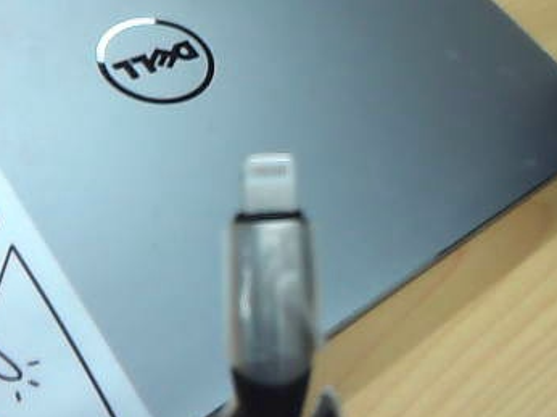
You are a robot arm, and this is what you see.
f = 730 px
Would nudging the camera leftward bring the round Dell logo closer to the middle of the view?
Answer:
Yes
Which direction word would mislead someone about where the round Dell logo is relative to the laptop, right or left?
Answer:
Left
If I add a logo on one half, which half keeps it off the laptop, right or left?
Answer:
Right
